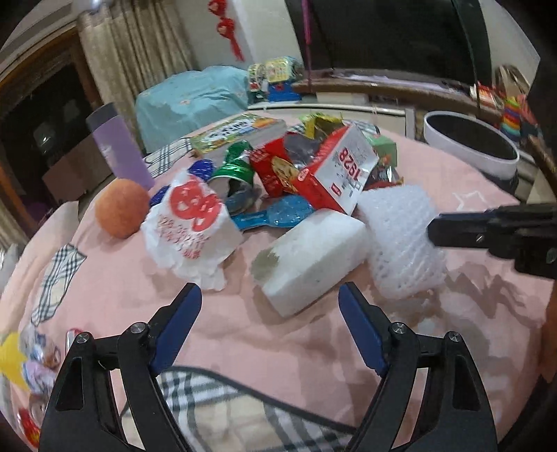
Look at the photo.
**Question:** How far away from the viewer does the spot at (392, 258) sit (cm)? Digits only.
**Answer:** 11.0

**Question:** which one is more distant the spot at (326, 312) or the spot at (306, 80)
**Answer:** spot at (306, 80)

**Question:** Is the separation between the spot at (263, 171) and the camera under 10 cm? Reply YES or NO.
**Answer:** NO

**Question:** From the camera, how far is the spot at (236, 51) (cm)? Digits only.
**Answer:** 138.9

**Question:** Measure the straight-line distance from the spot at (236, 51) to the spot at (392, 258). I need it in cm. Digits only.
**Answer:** 204.7

